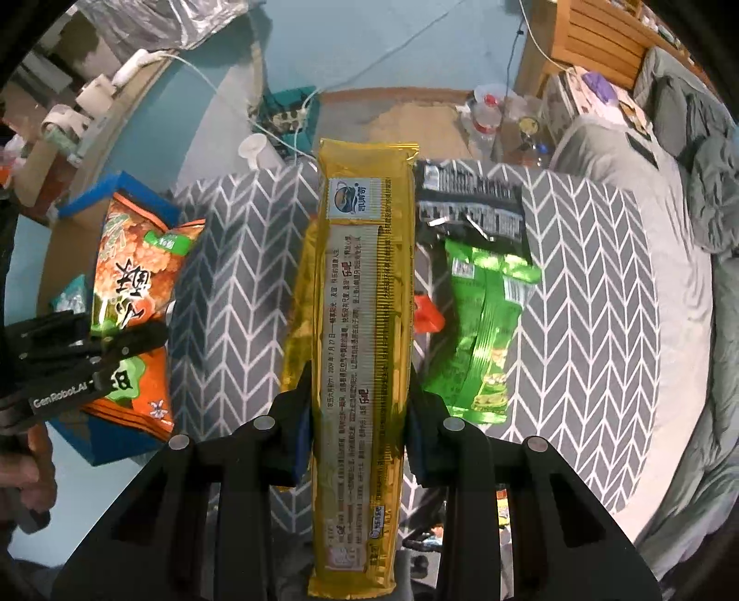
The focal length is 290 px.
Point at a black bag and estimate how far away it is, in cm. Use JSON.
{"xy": [471, 204], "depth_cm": 21.0}
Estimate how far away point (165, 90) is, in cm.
51.8
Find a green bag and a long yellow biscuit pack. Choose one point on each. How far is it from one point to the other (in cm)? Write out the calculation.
Green bag: pixel (485, 333), depth ≈ 17.2 cm
Long yellow biscuit pack: pixel (360, 324), depth ≈ 9.2 cm
Offset across the image ≈ 8.3 cm
Depth offset = 17.2 − 9.2 = 8.0 cm
Distance = √(offset across the image² + depth offset²) = √(8.3² + 8.0²) = 11.5 cm
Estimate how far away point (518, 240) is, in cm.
20.5
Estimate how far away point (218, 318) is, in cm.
26.3
